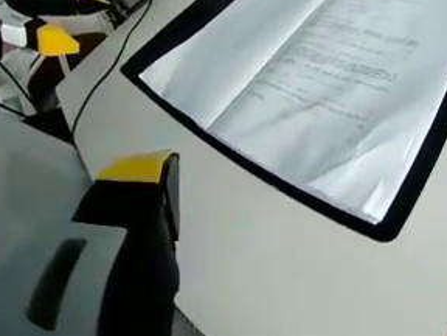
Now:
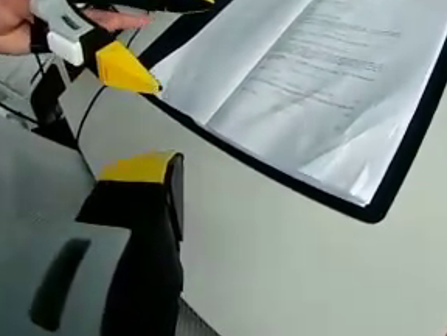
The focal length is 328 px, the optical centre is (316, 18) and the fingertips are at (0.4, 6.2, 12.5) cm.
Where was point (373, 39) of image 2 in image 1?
[388, 47]
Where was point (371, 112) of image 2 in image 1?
[385, 125]
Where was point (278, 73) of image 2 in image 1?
[287, 78]
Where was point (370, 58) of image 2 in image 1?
[384, 66]
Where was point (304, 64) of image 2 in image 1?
[315, 69]
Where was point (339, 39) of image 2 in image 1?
[351, 45]
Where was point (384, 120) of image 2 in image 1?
[398, 135]
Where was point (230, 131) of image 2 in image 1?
[234, 137]
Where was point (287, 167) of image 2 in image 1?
[296, 179]
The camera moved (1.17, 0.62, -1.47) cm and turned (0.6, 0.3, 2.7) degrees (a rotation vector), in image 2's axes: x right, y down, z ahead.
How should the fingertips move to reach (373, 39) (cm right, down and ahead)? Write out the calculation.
Same point in image 1: (388, 47)
Lens distortion: small
Corrected for the turn = (388, 47) rotated by (-0.6, -0.3, -2.7) degrees = (388, 47)
Shift in x = 388 - 373 = 15 px
Pixels from centre = 388 - 316 = 72 px
Depth = (focal length * move right - pixels from centre * move ahead) / shift = (328 * 1.17 - 72 * (-1.47)) / 15 = (383.76 - (-105.84)) / 15 = 489.6 / 15 = 32.6 cm
Right of the camera = (x - centre x) * depth / focal length = (373 - 316) * 32.6 / 328 = 5.7 cm
Down from the camera = (y - centre y) * depth / focal length = (39 - 18) * 32.6 / 328 = 2.1 cm
From the fingertips = (right, down, depth) - fingertips = (5.7, 2.1, 32.6) - (0.4, 6.2, 12.5) = (5.3, -4.1, 20.1) cm
Between the fingers? no
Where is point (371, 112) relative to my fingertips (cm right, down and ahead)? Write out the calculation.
Same point in image 1: (385, 125)
Lens distortion: too large to triangulate
Estimated depth ~ 24.9 cm
Right of the camera ~ 4.3 cm
Down from the camera ~ 7.4 cm
From the fingertips = (right, down, depth) - fingertips = (4.3, 7.4, 24.9) - (0.4, 6.2, 12.5) = (3.9, 1.2, 12.4) cm
Between the fingers? no
